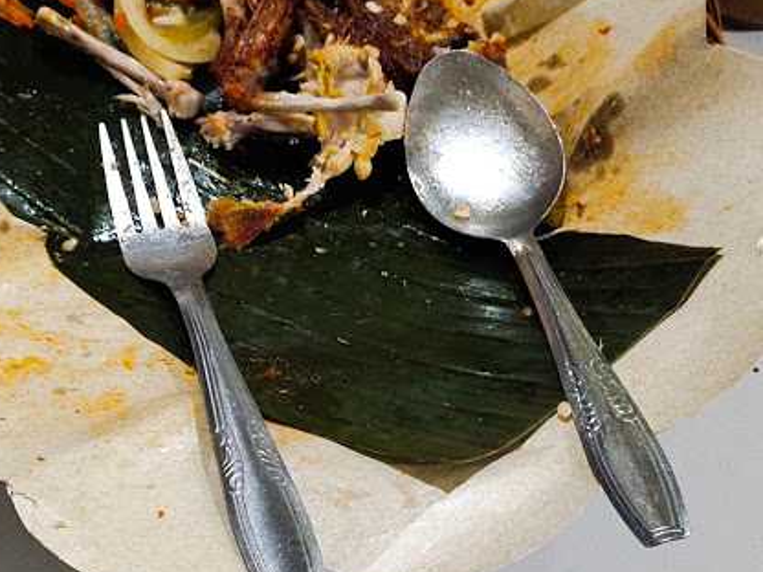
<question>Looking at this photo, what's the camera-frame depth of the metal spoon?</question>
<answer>21.1 in</answer>
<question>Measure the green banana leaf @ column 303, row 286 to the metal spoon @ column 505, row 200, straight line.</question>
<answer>2.8 in</answer>
